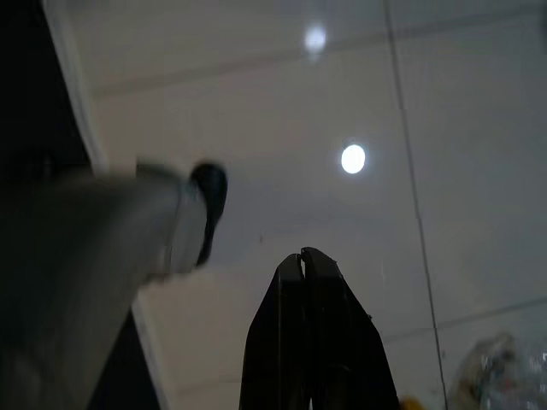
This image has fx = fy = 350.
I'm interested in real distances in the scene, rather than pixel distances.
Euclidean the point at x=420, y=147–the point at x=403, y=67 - 14.7 centimetres
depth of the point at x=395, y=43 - 61.9 centimetres
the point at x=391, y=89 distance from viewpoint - 62.8 centimetres
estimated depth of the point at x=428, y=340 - 67.7 centimetres
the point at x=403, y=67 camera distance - 62.6 centimetres
